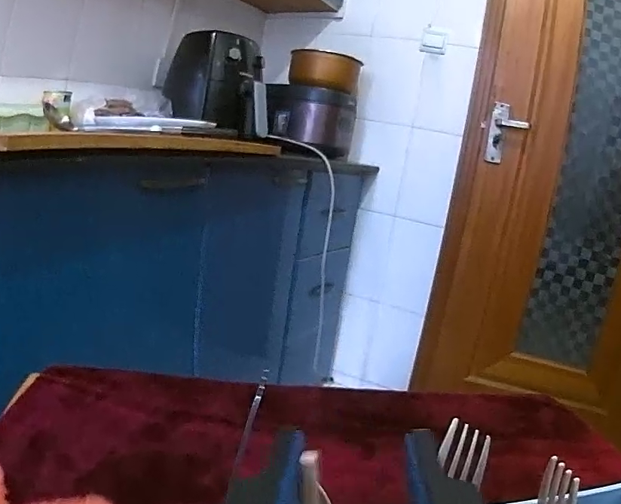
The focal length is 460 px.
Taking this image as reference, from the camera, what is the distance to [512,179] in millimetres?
1222

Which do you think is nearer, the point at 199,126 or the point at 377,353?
the point at 199,126

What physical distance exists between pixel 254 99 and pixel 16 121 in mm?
550

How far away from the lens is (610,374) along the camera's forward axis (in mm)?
1180

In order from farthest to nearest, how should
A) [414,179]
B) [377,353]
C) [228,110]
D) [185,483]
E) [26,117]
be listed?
[377,353], [414,179], [228,110], [26,117], [185,483]

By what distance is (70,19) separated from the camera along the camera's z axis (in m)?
0.931

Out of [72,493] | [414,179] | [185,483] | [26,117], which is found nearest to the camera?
[72,493]

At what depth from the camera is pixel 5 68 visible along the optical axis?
821mm

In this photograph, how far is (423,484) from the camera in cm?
8.8

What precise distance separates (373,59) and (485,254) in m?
0.735

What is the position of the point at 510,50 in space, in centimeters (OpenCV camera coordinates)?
(55.0, -60.2, 116.4)

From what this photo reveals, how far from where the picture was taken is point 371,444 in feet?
1.140

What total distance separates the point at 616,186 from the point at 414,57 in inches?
28.90

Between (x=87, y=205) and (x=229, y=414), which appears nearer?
(x=229, y=414)

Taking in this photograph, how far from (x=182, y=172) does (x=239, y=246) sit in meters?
0.249

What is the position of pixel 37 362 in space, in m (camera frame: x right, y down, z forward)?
(-0.387, 0.138, 0.558)

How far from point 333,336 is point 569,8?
1324 millimetres

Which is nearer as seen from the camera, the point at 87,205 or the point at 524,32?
the point at 87,205

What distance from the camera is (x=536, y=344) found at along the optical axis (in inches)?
50.06

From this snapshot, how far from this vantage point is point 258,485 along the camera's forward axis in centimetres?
9.0

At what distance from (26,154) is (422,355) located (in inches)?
50.36

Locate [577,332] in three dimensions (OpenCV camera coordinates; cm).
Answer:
(79.9, 22.3, 121.8)

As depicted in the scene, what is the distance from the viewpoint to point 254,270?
40.83 inches
